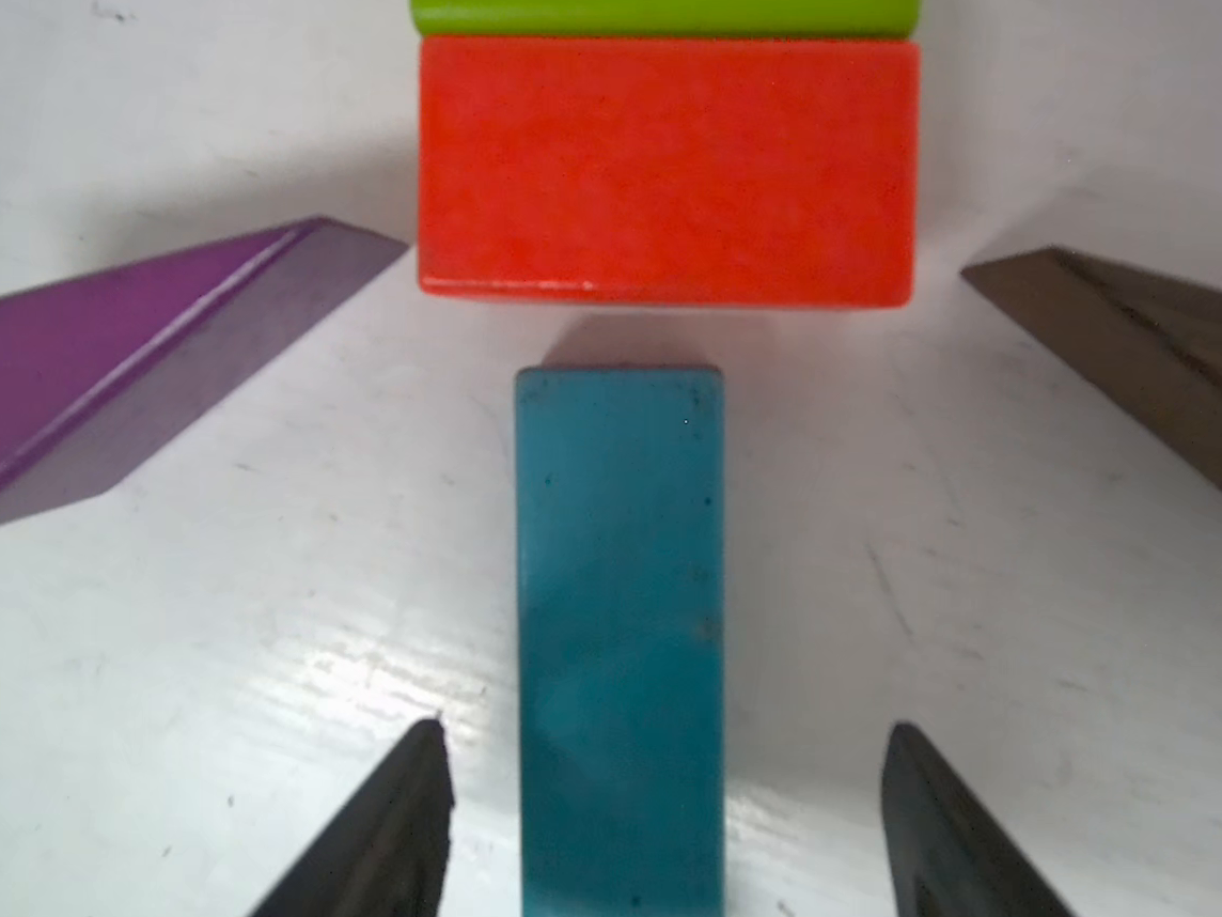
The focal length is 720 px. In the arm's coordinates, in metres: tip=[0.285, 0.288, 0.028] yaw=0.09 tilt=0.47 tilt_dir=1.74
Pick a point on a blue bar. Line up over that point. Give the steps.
Blue bar: at (621, 610)
Spot straight below the gripper: (653, 735)
Offset right in the picture ≈ -0.006 m
Offset up in the picture ≈ 0.017 m
Picture right, in the arm's axes = (cos(yaw), sin(yaw)) = (cos(0.09), sin(0.09)) = (0.996, 0.090)
Picture up, in the arm's axes = (-sin(yaw), cos(yaw)) = (-0.090, 0.996)
Move = offset right · picture right + offset up · picture up = -0.006 · (0.996, 0.090) + 0.017 · (-0.090, 0.996) = (-0.008, 0.016) m
Target = tip + move = (0.285, 0.288) + (-0.008, 0.016) = (0.277, 0.304) m
Length of the move = √((-0.008)² + 0.016²) = 0.018 m
Lined up already (within 0.02 m)? 0.018 < 0.02, so yes
